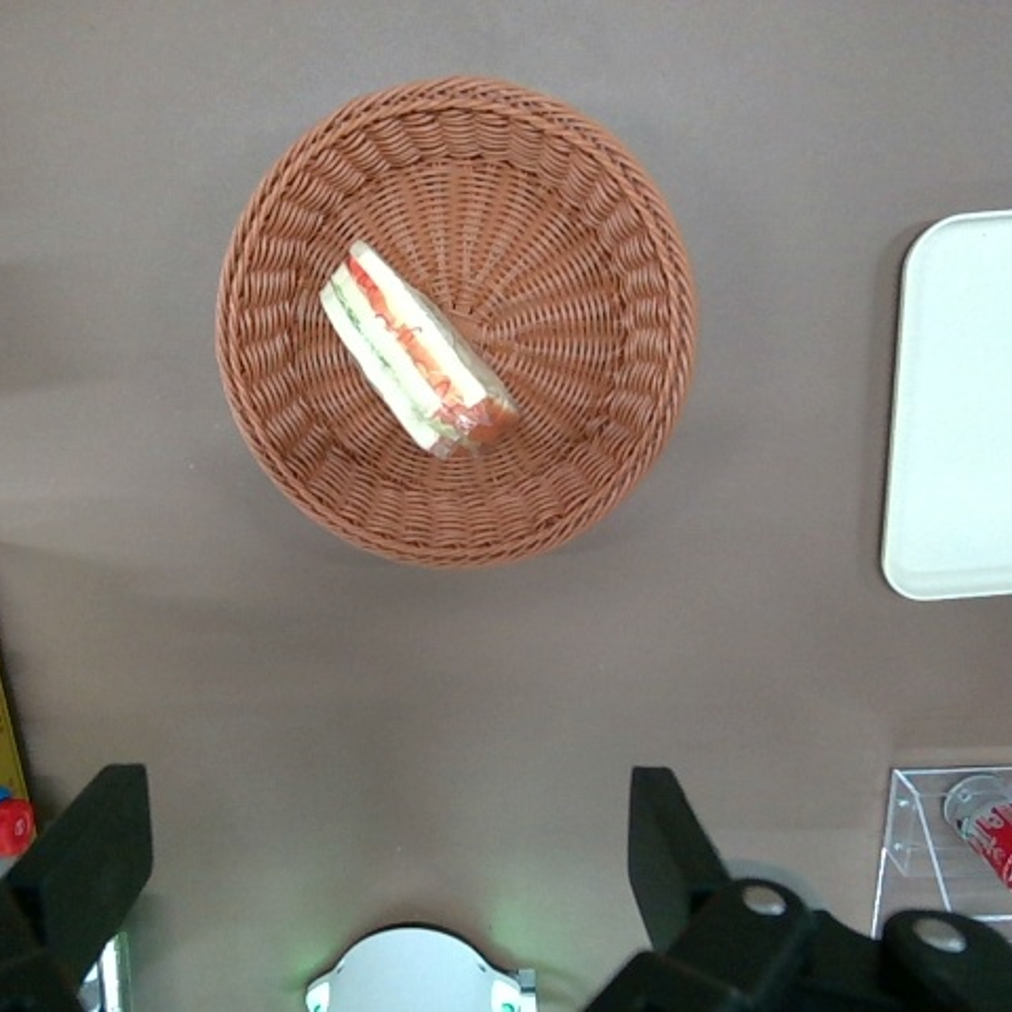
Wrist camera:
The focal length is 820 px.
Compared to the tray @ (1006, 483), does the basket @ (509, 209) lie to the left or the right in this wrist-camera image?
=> left
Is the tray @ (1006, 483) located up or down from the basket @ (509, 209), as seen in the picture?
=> down
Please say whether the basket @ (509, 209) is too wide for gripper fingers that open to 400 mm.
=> no
